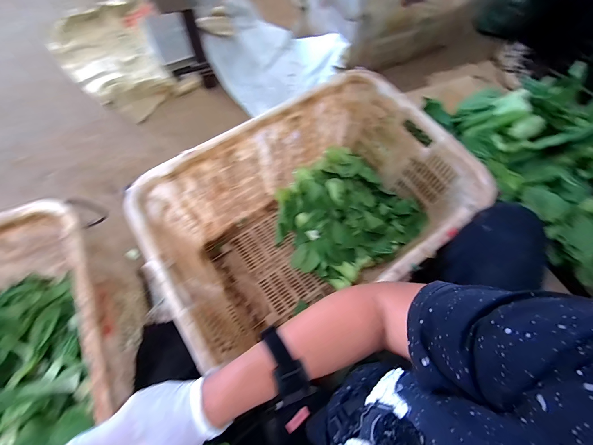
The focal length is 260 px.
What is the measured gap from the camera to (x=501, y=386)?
17.4 centimetres

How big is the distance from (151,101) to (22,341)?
0.881 m

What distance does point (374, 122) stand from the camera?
28.78 inches

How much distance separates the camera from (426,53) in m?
1.298

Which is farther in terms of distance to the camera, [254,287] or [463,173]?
[254,287]

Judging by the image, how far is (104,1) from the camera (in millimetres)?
1170

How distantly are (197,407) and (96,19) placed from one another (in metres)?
1.603

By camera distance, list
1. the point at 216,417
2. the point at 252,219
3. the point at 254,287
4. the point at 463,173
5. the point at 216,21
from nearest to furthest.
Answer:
the point at 216,417
the point at 463,173
the point at 254,287
the point at 252,219
the point at 216,21

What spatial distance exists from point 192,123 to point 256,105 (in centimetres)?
29.6

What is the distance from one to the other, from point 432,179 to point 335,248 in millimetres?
328

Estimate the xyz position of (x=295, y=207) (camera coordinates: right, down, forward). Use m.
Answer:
(-0.003, -0.045, 0.802)

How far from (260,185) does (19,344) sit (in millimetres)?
668

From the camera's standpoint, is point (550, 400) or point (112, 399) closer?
point (550, 400)

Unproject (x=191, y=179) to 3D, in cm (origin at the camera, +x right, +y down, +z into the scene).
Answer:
(-24.4, -10.0, 60.1)

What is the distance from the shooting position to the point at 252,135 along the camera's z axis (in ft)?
2.014

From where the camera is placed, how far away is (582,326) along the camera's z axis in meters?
0.153

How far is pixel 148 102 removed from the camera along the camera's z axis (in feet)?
3.369

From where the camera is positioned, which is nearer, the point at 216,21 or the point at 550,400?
the point at 550,400

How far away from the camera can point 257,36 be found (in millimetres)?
1103

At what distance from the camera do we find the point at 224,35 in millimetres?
1027

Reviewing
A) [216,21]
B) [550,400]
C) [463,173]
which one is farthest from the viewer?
[216,21]

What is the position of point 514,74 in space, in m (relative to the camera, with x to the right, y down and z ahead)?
(0.921, -0.627, 1.089)

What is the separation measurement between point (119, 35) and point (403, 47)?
3.891 ft
